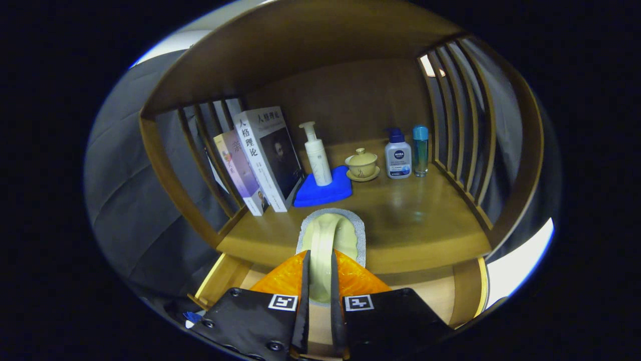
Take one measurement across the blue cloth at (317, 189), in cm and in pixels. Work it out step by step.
Actual size ≈ 13.2 cm
Edge pixels: (296, 195), (350, 180)
Size in pixels = √((350 - 296)² + (195 - 180)²) = 56 px
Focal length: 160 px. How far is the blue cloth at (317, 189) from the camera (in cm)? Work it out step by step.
Distance = focal length · actual size / size in pixels = 160 · 13.2 / 56 = 37.7 cm
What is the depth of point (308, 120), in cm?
42.5
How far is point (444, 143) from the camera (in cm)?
31.8
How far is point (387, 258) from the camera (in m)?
0.200
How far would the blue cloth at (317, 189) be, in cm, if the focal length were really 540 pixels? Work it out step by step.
Distance = focal length · actual size / size in pixels = 540 · 13.2 / 56 = 127.3 cm
